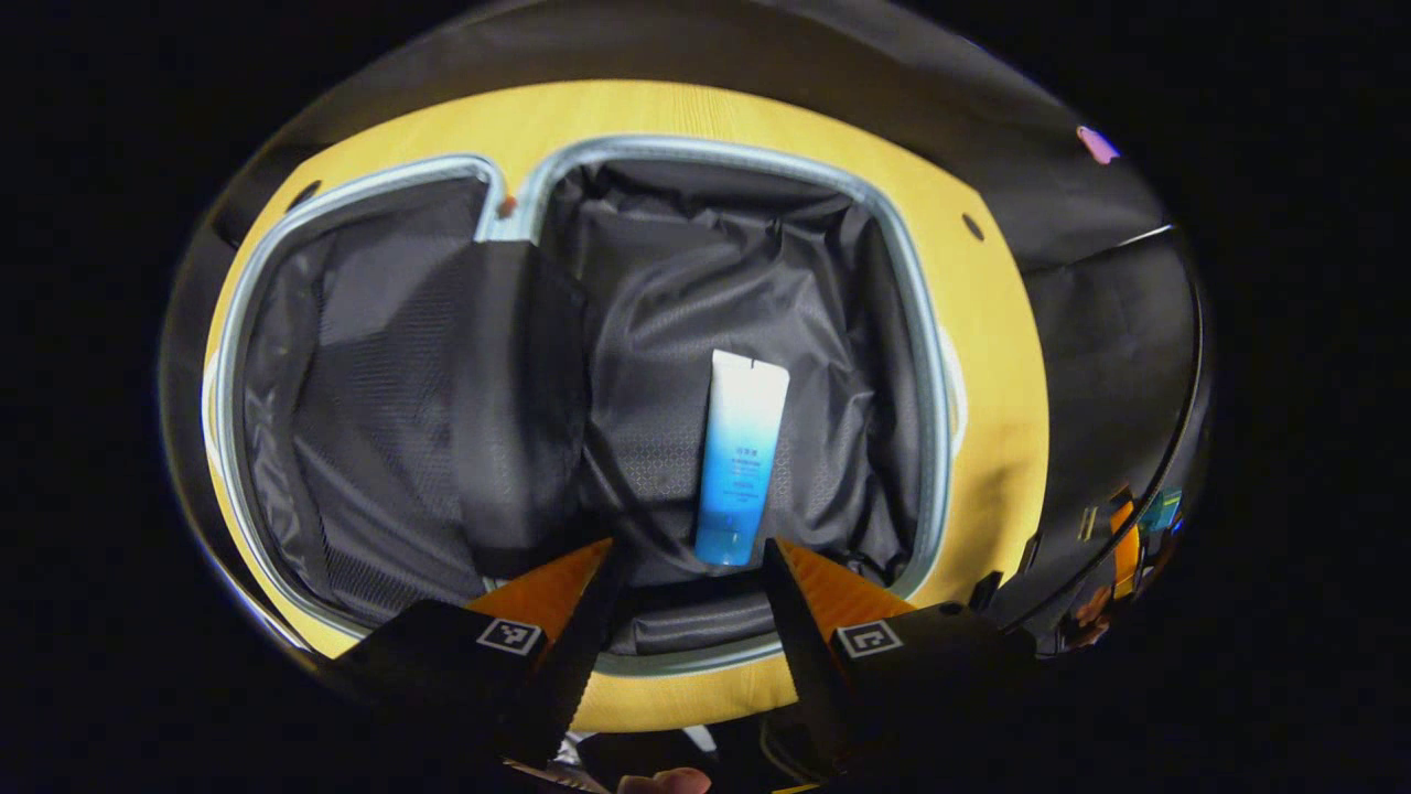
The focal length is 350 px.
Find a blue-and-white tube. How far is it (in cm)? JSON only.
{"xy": [739, 458], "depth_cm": 18.0}
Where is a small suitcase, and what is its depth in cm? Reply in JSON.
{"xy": [937, 364], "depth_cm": 15.8}
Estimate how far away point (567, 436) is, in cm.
14.8
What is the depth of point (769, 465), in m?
0.18
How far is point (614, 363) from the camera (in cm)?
18.0
